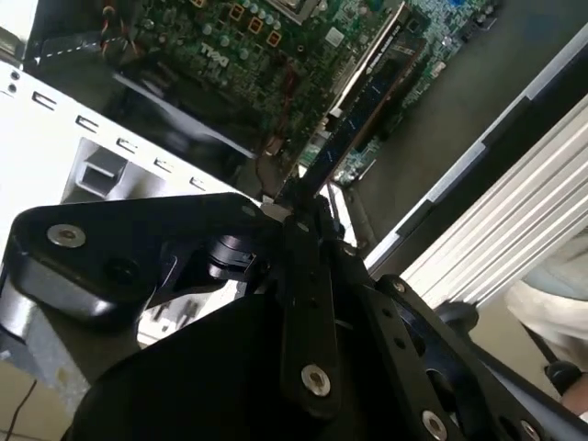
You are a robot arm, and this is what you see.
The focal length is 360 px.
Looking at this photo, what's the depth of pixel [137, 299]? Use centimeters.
6.6 centimetres
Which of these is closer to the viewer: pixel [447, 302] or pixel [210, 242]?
Pixel [210, 242]
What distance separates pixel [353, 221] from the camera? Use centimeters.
34.0 centimetres
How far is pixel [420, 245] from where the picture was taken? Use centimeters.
24.6 centimetres
